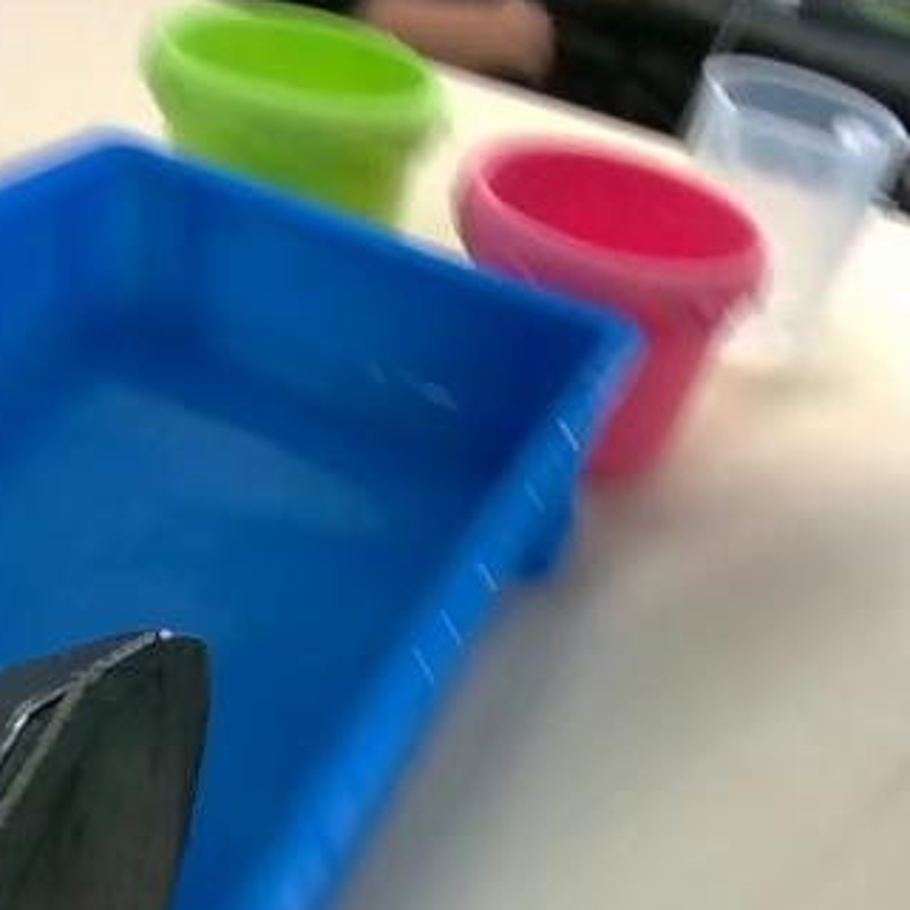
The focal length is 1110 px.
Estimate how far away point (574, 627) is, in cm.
31.9
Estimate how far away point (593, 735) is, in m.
0.286
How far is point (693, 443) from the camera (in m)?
0.425
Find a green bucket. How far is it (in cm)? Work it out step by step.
Pixel: (236, 92)
Edges: (149, 43), (424, 143)
Span in pixels = √((424 - 149)² + (143 - 43)²) = 293 px
Physical span ≈ 9.7 cm
Depth = focal length · physical span / span in pixels = 1110 · 9.7 / 293 = 36.7 cm
